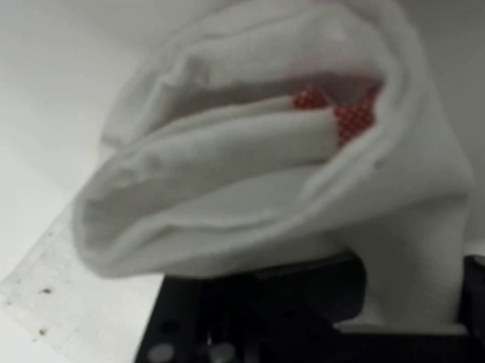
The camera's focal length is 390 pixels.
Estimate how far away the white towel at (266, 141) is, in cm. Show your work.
Physical span ≈ 13.5 cm
Edge pixels: (111, 115), (471, 176)
Apparent span = √((471 - 111)² + (176 - 115)²) = 365 px
Distance from the camera = focal length · physical span / apparent span = 390 · 13.5 / 365 = 14.4 cm
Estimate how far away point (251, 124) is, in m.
0.13
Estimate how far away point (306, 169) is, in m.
0.13
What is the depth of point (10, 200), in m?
0.17
